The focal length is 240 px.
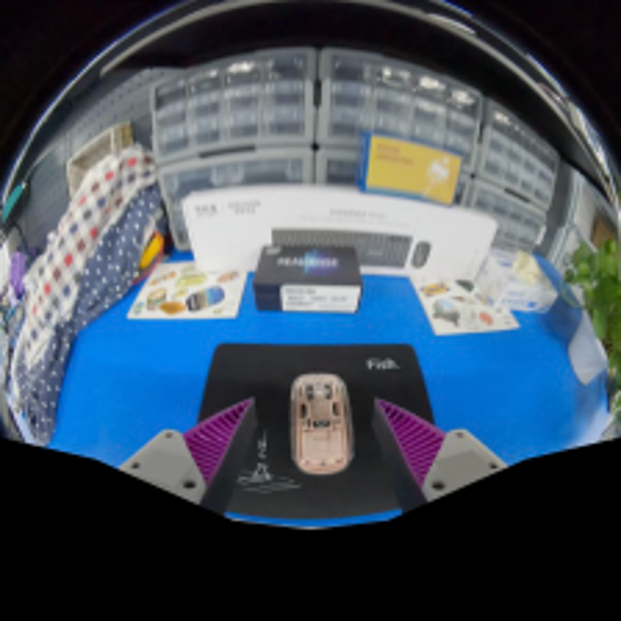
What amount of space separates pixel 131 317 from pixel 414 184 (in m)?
0.496

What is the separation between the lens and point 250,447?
21.1cm

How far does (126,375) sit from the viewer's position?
0.836ft

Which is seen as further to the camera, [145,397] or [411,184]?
[411,184]

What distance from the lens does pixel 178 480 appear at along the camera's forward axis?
6.1 cm

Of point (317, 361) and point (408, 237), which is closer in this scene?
point (317, 361)

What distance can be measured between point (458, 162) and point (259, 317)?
1.241 feet

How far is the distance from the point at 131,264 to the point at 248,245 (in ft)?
0.755

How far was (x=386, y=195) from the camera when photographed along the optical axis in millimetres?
311

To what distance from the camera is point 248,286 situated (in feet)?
1.260

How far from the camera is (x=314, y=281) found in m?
0.318

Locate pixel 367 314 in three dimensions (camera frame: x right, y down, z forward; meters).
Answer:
(0.082, 0.007, 0.348)

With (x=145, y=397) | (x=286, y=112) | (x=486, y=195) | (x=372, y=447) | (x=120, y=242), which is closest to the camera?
(x=372, y=447)

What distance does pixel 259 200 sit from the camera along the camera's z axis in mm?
323

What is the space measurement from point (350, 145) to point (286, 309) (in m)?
0.275

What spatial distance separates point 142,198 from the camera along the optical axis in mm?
341

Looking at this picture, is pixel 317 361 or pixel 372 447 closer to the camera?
pixel 372 447

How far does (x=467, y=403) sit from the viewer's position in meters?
0.241

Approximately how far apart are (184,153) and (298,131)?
200 millimetres

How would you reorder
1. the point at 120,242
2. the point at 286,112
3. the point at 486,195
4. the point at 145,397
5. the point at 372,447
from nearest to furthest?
the point at 372,447 → the point at 145,397 → the point at 286,112 → the point at 120,242 → the point at 486,195

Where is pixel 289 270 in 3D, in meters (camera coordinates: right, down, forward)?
(-0.029, -0.054, 0.331)

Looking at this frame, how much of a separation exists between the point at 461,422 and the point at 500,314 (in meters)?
0.249

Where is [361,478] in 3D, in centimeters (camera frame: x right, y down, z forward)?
(4.9, 16.4, 19.0)
